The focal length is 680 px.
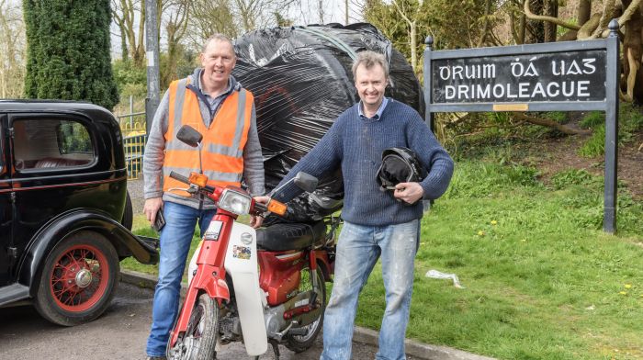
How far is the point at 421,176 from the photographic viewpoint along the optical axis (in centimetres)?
347

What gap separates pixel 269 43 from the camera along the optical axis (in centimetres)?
516

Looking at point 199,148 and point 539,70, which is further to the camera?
point 539,70

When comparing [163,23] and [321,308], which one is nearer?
[321,308]

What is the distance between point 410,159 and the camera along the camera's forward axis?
3.40 meters

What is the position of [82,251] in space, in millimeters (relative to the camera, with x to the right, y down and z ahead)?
(-1883, 560, 5348)

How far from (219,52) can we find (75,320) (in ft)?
8.57

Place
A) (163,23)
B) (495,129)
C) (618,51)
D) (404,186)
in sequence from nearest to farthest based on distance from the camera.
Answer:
1. (404,186)
2. (618,51)
3. (495,129)
4. (163,23)

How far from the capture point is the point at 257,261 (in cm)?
385

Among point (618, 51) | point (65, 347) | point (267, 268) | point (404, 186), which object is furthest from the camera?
point (618, 51)

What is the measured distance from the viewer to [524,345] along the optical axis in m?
4.29

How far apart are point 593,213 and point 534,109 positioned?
1324 mm

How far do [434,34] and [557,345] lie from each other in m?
9.28

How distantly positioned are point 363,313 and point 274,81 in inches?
72.9

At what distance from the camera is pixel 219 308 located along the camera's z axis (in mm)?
3465

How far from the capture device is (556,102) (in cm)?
751

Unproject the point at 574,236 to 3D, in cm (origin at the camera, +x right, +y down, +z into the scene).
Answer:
(258, 58, 692)

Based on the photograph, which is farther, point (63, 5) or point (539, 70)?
point (63, 5)

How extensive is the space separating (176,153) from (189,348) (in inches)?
44.9

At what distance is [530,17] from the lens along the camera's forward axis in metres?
10.7

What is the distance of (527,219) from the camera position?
7.58 metres

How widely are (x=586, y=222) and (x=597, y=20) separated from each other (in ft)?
14.4

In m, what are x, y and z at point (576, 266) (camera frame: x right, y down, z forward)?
(2.27, 0.77, 6.06)
